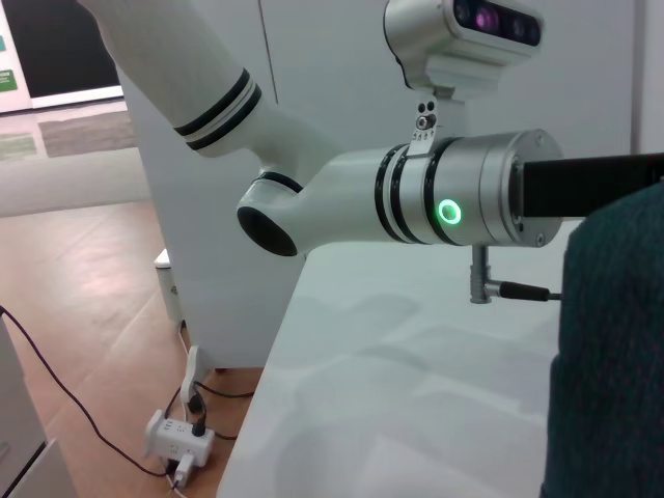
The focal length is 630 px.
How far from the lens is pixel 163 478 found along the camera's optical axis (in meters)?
1.242

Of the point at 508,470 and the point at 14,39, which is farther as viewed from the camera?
the point at 14,39

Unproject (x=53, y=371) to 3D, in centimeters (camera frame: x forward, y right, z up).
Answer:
(162.3, -73.1, -31.0)

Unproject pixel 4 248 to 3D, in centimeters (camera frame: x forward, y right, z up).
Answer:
(248.5, -131.0, 1.0)

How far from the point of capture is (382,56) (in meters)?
1.160

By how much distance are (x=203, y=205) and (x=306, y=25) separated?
43.7 cm

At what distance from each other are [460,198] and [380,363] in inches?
7.94

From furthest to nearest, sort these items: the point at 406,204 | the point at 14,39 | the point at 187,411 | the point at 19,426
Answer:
the point at 14,39
the point at 187,411
the point at 19,426
the point at 406,204

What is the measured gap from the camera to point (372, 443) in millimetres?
373

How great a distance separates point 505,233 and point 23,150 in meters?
3.428

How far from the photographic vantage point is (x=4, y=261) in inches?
92.37

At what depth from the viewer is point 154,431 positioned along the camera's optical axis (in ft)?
4.207

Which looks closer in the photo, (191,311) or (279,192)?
(279,192)

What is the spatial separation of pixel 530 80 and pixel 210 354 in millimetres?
948

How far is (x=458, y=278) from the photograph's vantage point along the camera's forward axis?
551 mm

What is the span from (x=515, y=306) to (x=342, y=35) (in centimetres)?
79.4

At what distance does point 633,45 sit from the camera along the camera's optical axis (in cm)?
110.7

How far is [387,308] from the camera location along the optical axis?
0.518 metres

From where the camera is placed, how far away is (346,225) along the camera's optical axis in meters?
0.339

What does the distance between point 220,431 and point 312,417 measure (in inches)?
40.16

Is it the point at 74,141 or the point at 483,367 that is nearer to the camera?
the point at 483,367

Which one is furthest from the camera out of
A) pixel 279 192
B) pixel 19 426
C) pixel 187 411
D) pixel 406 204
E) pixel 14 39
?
pixel 14 39

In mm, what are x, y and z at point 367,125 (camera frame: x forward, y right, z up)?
(1220, 55, 245)
